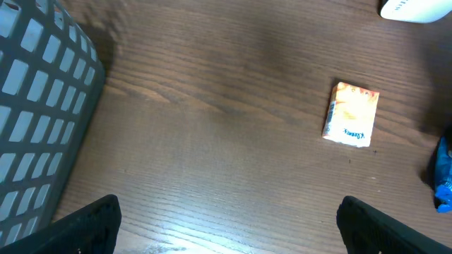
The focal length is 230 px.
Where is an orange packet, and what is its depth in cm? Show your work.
Pixel: (351, 114)
Opposite edges: (345, 143), (356, 86)
Size in the image = √((356 − 345)² + (143 − 86)²) = 58 px
True size ≈ 7.6 cm
Distance from the camera = focal length × true size / size in the image = 230 × 7.6 / 58 = 30.1 cm
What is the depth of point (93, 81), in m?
0.285
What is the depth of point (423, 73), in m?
0.332
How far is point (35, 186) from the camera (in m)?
0.237
